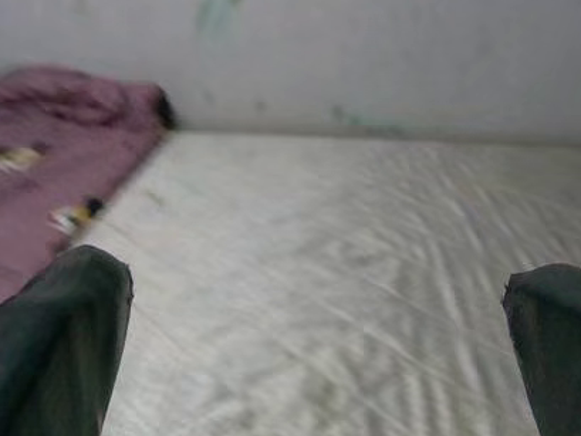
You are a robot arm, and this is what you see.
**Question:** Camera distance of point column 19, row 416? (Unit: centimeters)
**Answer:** 5.9 cm

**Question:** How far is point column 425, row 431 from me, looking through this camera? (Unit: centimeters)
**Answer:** 59.0 cm

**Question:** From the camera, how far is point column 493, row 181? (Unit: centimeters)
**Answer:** 117.6 cm

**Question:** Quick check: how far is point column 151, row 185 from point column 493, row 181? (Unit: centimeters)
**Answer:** 68.0 cm

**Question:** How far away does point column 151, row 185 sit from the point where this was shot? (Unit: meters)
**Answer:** 1.134 m

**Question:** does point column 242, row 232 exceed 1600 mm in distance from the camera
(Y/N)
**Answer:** N

